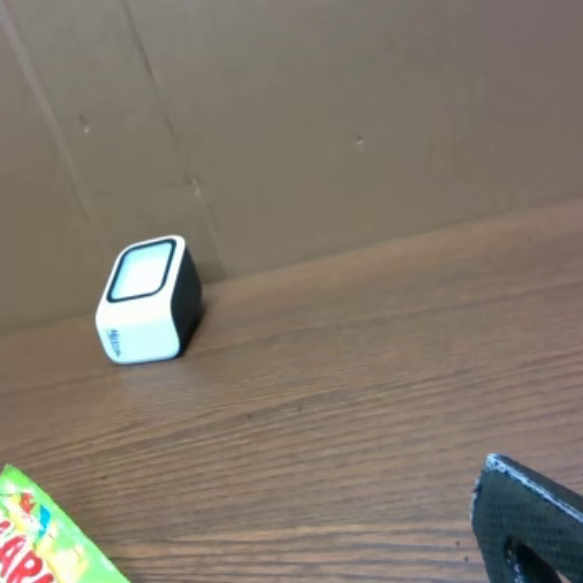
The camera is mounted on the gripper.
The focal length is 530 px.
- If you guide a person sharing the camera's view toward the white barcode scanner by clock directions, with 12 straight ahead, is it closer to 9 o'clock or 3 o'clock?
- 9 o'clock
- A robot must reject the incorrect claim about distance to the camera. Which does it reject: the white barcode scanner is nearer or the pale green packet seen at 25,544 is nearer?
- the white barcode scanner is nearer
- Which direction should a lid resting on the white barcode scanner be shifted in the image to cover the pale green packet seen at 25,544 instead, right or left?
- left
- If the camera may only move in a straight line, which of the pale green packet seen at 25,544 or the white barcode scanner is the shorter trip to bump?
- the pale green packet
